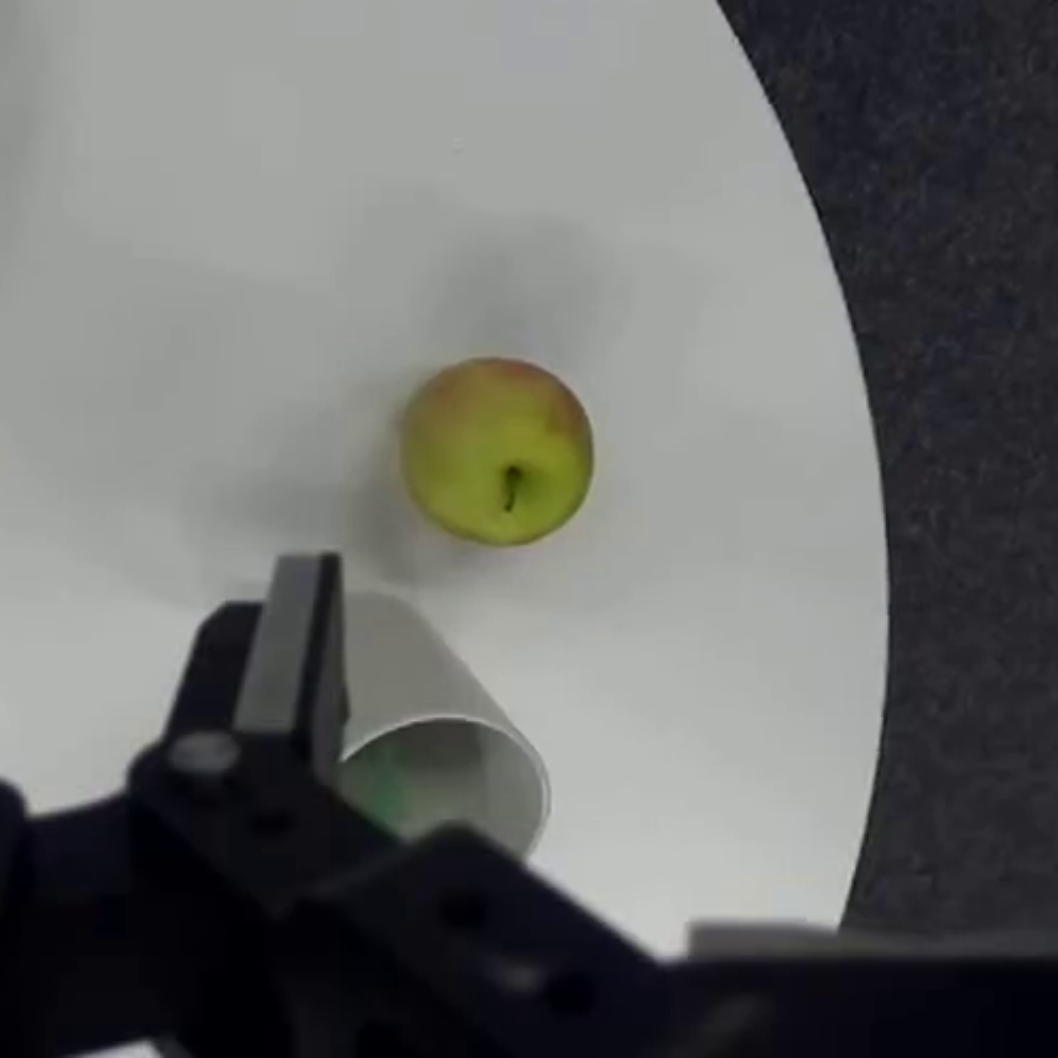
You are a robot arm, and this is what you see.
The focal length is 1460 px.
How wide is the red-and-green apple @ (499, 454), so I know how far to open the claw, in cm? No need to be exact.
About 7 cm.
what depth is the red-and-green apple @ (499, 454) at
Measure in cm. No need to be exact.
The camera is 50 cm from the red-and-green apple @ (499, 454).
